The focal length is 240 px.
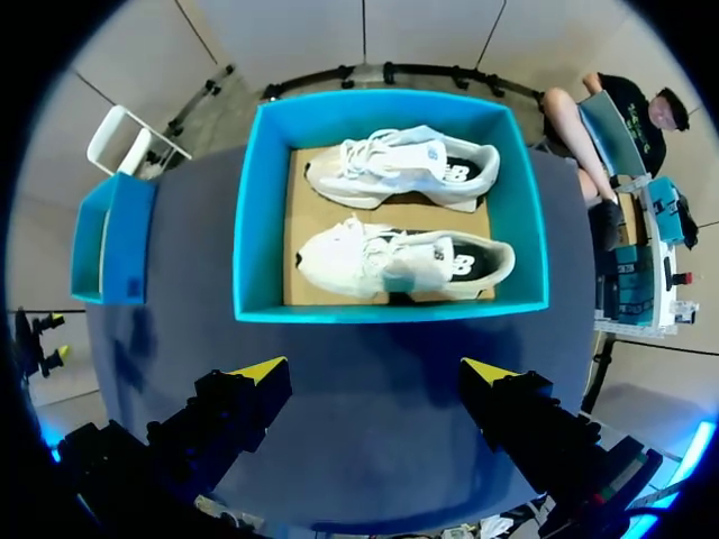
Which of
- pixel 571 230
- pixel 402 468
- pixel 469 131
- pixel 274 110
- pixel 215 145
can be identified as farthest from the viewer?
pixel 215 145

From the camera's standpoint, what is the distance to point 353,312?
0.26 meters

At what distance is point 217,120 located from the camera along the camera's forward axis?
120.0 cm

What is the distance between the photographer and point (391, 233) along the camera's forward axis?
280mm

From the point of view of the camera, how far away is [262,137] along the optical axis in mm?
260

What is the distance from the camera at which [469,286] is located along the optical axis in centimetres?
28.4

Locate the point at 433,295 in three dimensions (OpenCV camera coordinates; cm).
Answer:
(8.7, 3.0, 34.9)

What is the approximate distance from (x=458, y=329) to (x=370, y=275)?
0.629 ft

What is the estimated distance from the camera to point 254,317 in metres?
0.23

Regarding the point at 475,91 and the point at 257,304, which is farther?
the point at 475,91

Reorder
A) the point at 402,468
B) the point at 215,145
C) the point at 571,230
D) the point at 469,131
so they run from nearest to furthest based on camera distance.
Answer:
the point at 469,131
the point at 402,468
the point at 571,230
the point at 215,145

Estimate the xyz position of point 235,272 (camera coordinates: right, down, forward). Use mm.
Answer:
(-158, -5, 234)

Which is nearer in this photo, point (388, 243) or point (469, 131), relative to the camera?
point (388, 243)

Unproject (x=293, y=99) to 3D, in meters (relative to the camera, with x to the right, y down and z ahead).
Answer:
(-0.113, -0.246, 0.247)

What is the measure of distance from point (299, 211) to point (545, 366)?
55.9 cm

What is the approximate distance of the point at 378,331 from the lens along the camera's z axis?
0.37 m

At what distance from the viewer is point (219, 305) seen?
0.37 meters

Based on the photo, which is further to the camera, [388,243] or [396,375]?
[396,375]

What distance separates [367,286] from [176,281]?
0.42 metres

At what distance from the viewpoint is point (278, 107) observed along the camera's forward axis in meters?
0.25

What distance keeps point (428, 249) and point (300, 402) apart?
333mm

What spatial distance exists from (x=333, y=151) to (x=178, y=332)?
0.47 meters

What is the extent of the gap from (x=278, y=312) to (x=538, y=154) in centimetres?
60.9
